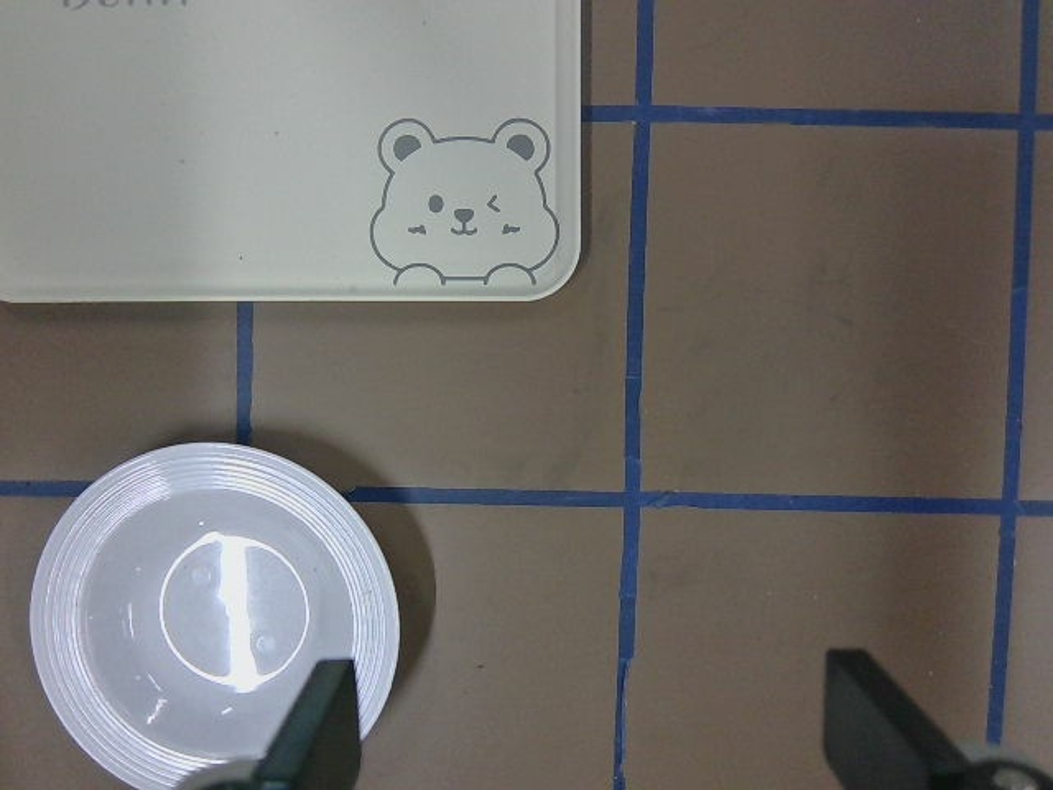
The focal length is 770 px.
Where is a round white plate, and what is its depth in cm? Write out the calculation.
Position in the image: (209, 568)
Endpoints: (35, 653), (383, 559)
Size in the image = sqrt((383 - 35)^2 + (653 - 559)^2) = 360 px
True size: about 22.0 cm
Depth = focal length * true size / size in the image = 770 * 22.0 / 360 = 47.1 cm
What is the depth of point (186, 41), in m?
0.467
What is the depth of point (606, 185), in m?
0.471
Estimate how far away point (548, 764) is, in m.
0.490
